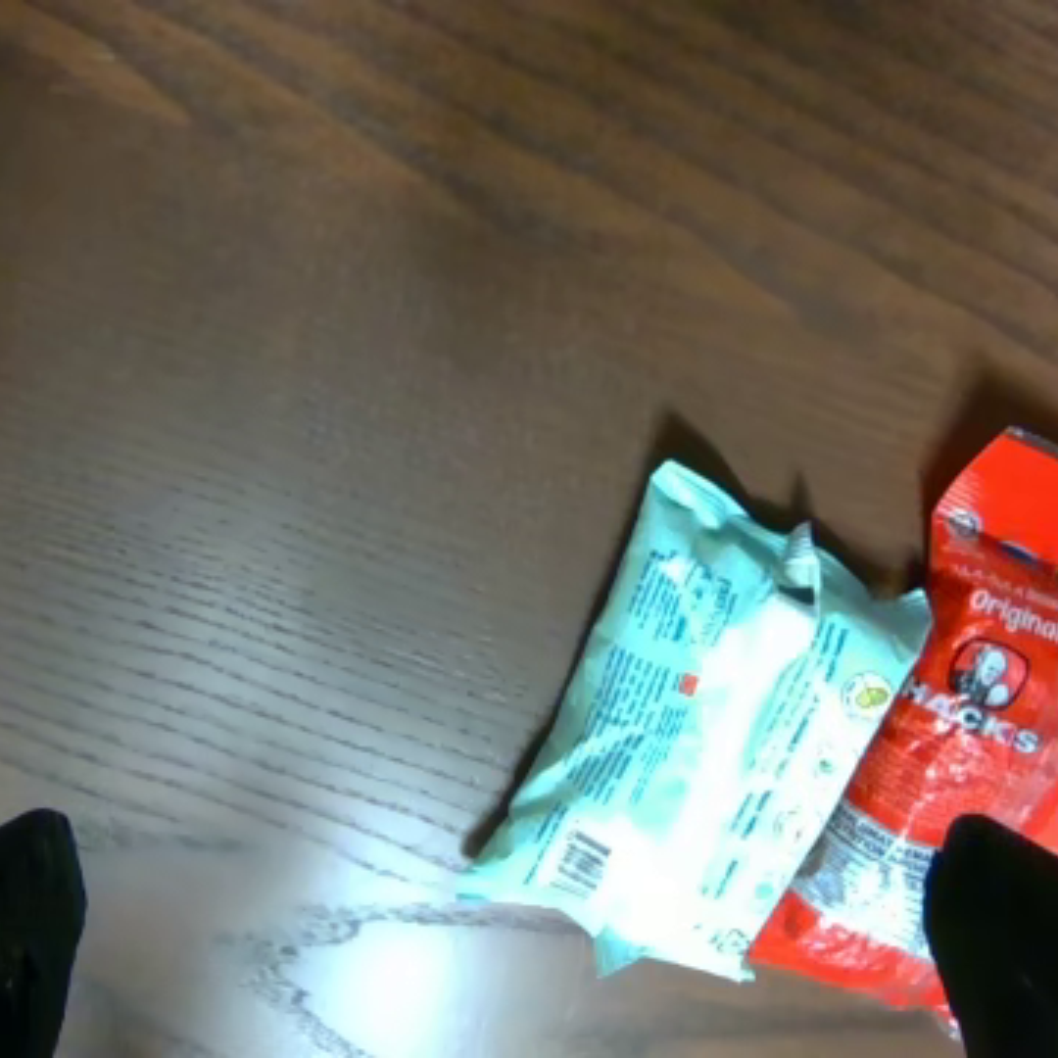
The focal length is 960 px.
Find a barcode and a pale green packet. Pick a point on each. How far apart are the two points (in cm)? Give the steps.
Barcode: pixel (586, 856), depth ≈ 25.1 cm
Pale green packet: pixel (747, 659), depth ≈ 23.7 cm
Difference across the image ≈ 6.6 cm
Depth difference = 25.1 - 23.7 = 1.4 cm
Total distance = √(difference across the image² + depth difference²) = √(6.6² + 1.4²) = 6.7 cm
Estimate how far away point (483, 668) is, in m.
0.263
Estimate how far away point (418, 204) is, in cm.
23.9
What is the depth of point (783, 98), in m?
0.238
